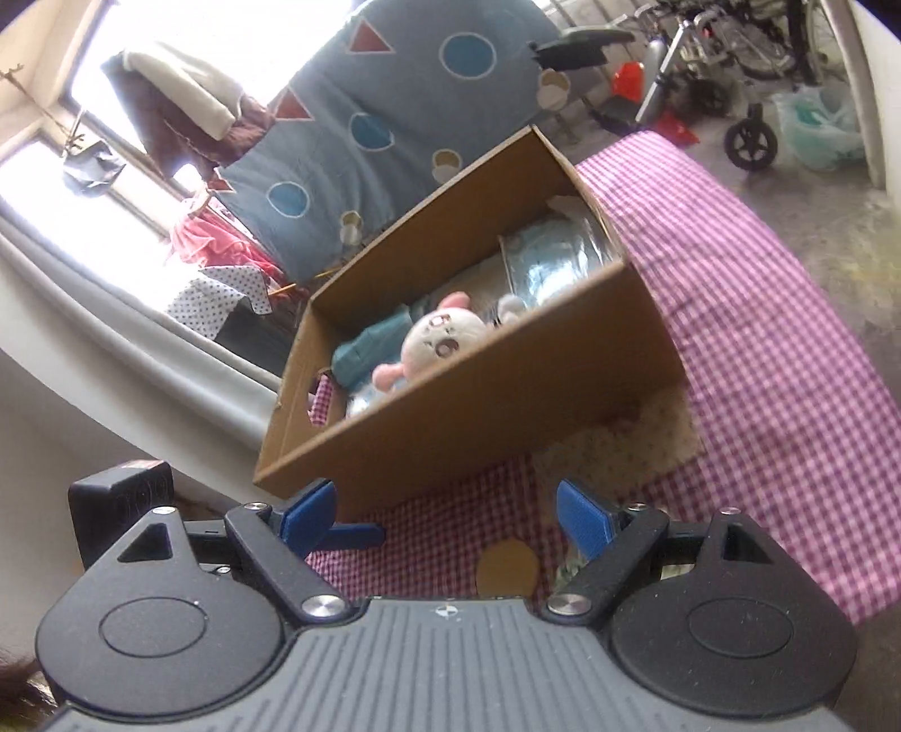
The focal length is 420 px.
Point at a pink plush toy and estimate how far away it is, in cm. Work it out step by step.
Pixel: (451, 329)
Endpoints: (373, 385), (471, 311)
Size in pixels = √((471 - 373)² + (385 - 311)²) = 123 px
True size ≈ 11.3 cm
Distance = focal length × true size / size in pixels = 420 × 11.3 / 123 = 38.6 cm
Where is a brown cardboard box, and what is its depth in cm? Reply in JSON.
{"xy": [583, 357], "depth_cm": 24.4}
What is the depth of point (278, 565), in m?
0.07
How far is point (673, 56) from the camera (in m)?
0.64
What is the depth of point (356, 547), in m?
0.27
